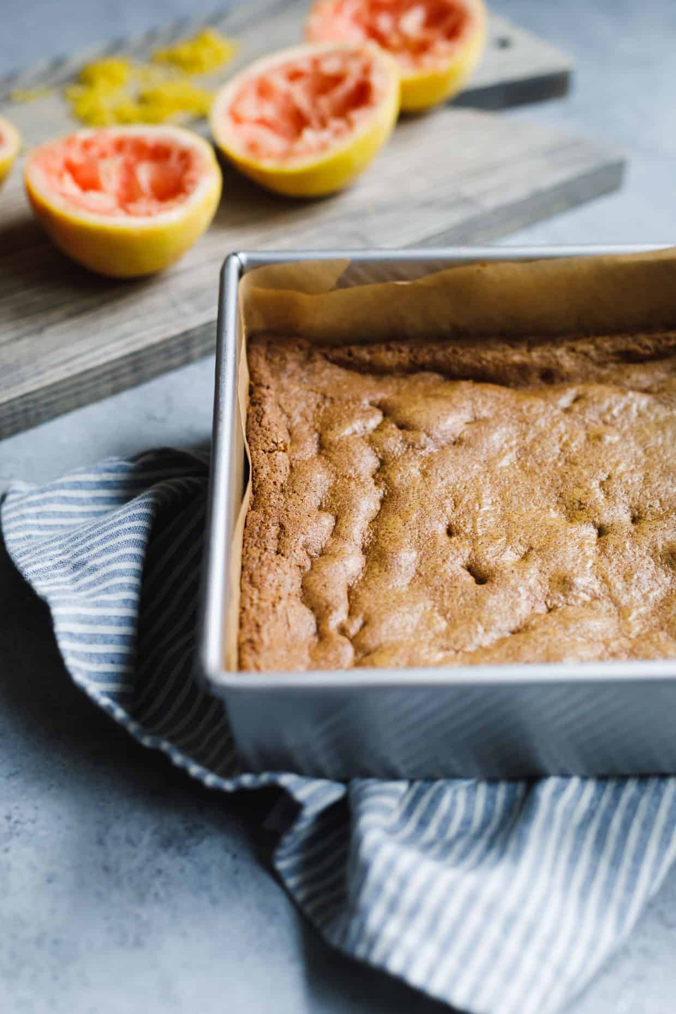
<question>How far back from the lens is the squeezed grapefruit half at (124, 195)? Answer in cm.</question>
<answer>81.3 cm</answer>
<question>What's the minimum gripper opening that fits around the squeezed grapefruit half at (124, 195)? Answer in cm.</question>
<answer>9.6 cm</answer>
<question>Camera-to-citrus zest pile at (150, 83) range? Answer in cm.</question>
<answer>94.5 cm</answer>
